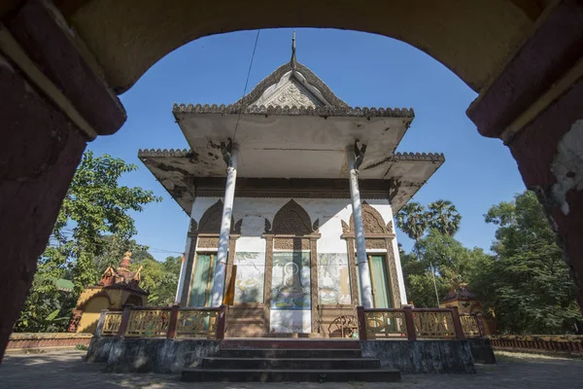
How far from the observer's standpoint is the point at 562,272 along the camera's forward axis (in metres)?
13.2

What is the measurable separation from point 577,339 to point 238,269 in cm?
1044

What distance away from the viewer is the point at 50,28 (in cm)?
129

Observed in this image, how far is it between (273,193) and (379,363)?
6.16 meters

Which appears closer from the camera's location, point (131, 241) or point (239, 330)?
point (239, 330)

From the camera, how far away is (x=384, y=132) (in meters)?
8.48

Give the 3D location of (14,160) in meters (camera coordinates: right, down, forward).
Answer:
(-1.06, -0.13, 1.16)

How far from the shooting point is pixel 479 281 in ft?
52.4

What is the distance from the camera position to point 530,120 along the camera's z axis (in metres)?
1.47

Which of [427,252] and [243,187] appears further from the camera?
[427,252]

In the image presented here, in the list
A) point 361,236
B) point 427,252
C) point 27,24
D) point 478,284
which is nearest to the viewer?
point 27,24

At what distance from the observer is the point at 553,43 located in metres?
1.29

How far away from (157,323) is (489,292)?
630 inches

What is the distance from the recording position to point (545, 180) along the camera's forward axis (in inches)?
54.1

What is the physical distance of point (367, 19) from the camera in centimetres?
206

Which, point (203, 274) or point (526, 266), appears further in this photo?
point (526, 266)

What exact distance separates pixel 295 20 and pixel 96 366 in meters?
8.44

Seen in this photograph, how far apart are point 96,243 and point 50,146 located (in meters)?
12.5

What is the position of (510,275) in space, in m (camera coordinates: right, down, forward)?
(10.79, 3.99, 14.91)

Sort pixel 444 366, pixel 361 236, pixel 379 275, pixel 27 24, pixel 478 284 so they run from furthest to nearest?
pixel 478 284 > pixel 379 275 > pixel 361 236 > pixel 444 366 > pixel 27 24

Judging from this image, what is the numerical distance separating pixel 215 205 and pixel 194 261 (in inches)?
75.0

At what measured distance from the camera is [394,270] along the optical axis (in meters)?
9.15

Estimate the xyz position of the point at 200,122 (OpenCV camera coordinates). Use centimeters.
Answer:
(-242, -193, 807)
